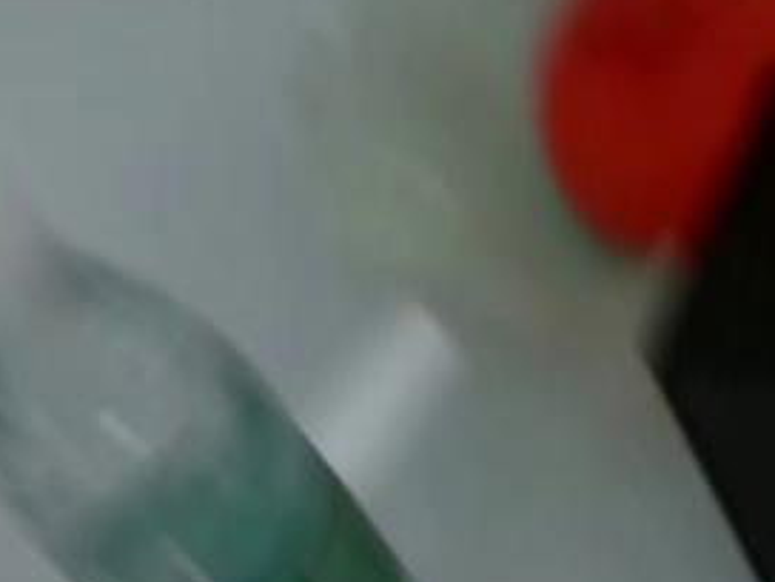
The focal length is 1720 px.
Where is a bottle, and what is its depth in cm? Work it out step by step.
Pixel: (135, 440)
Opposite edges: (34, 535), (233, 351)
Span in the image = sqrt((233 - 34)^2 + (535 - 351)^2) = 271 px
Actual span ≈ 5.7 cm
Depth = focal length * actual span / span in the image = 1720 * 5.7 / 271 = 36.2 cm
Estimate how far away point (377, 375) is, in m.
0.531
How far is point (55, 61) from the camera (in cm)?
71.9
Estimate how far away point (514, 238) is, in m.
0.519
